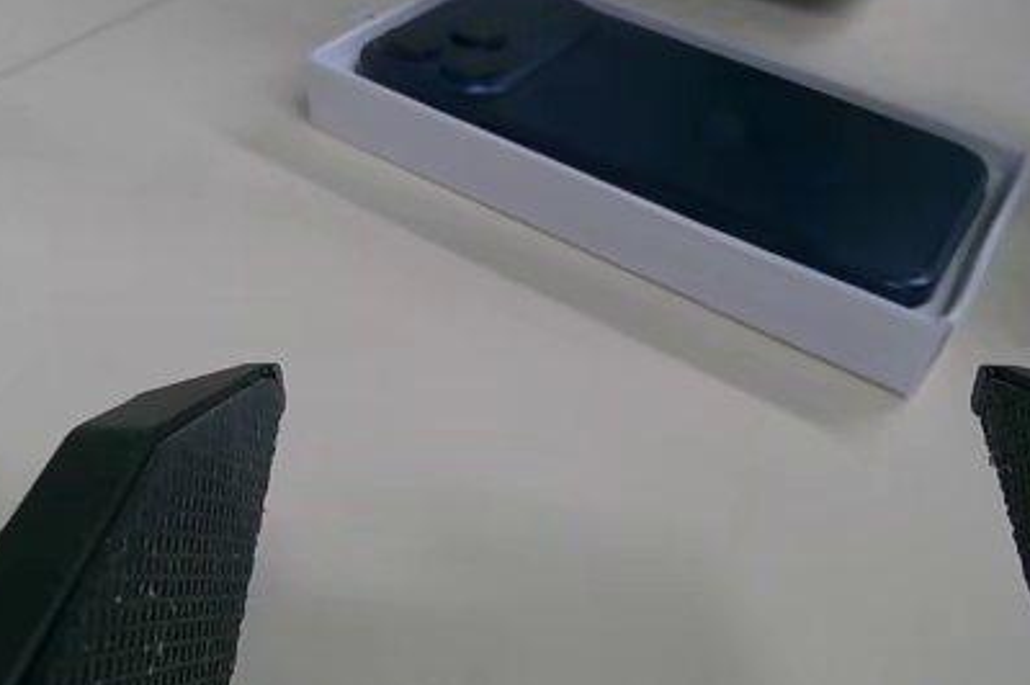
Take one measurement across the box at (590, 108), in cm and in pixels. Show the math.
Actual size ≈ 17.1 cm
Edges: (381, 15), (978, 281)
Size in the image = √((978 − 381)² + (281 − 15)²) = 654 px
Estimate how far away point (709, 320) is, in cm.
23.9
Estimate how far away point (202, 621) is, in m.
0.08
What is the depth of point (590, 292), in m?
0.24
